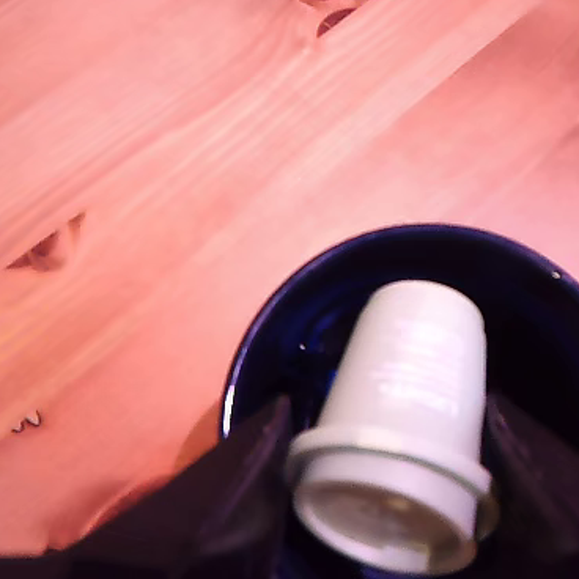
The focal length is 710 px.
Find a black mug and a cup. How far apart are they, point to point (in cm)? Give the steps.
Black mug: pixel (559, 356), depth ≈ 16.0 cm
Cup: pixel (387, 474), depth ≈ 9.3 cm
Difference in the image plane ≈ 4.2 cm
Depth difference = 16.0 - 9.3 = 6.7 cm
Total distance = √(difference in the image plane² + depth difference²) = √(4.2² + 6.7²) = 7.9 cm
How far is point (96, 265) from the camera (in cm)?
24.6
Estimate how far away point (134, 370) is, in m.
0.23
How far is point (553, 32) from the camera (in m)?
0.29
